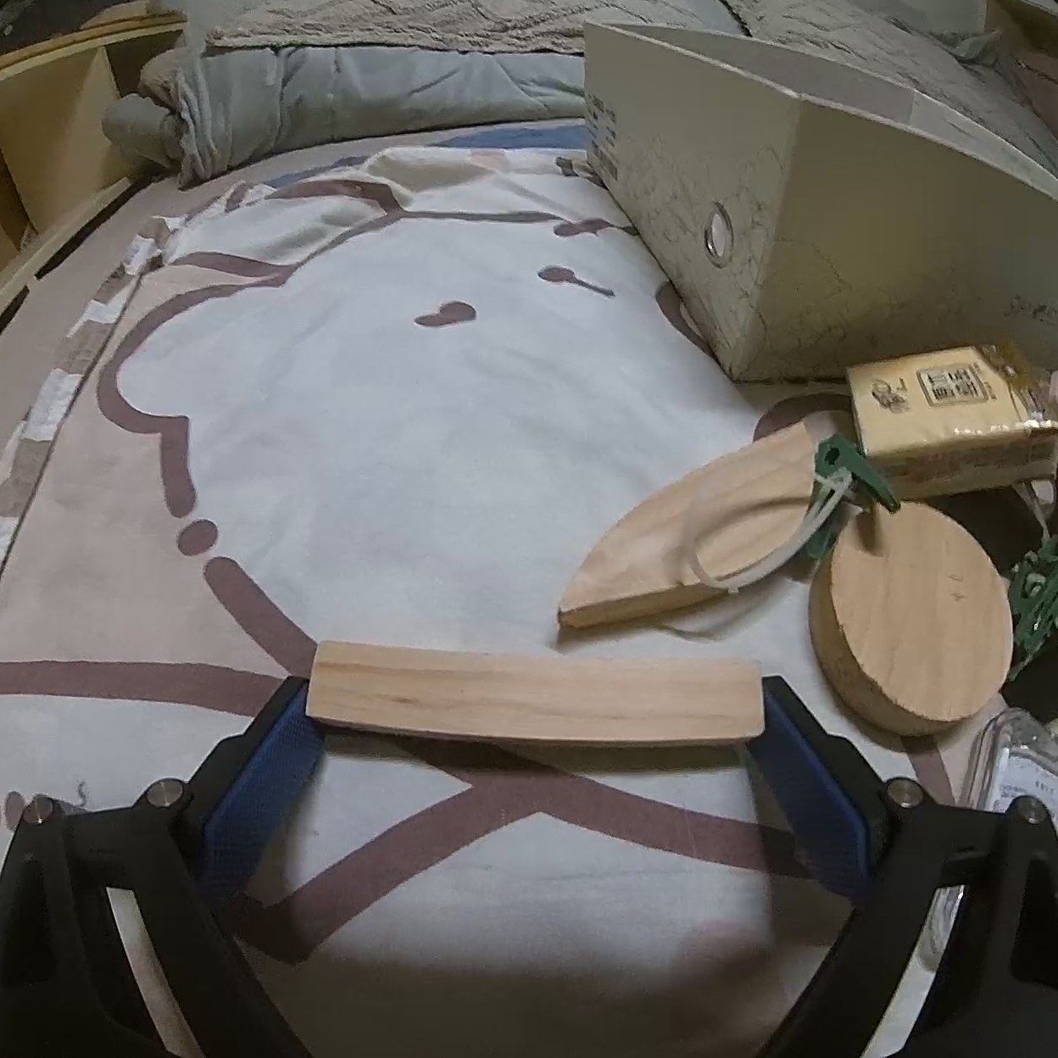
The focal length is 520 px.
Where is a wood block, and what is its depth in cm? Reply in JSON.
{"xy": [470, 696], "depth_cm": 10.0}
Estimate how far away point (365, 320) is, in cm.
20.1
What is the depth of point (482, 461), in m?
0.156
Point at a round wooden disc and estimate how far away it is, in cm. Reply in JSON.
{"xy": [908, 615], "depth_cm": 10.8}
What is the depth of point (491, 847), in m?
0.095
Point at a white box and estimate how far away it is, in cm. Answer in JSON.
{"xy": [884, 225], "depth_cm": 12.0}
